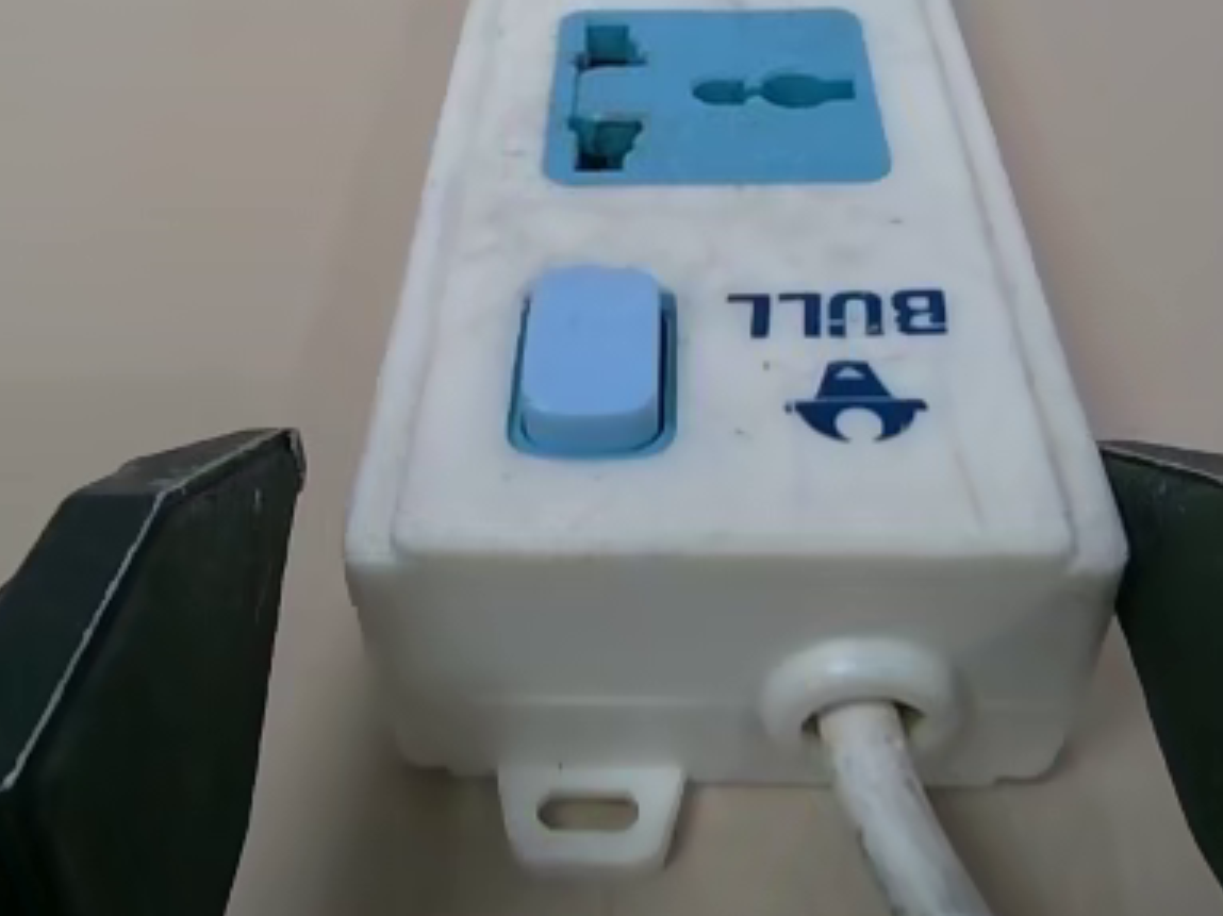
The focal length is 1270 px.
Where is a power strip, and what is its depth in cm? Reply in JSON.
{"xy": [732, 461], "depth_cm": 9.3}
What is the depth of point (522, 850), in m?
0.107
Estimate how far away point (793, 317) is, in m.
0.102
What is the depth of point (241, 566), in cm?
8.9
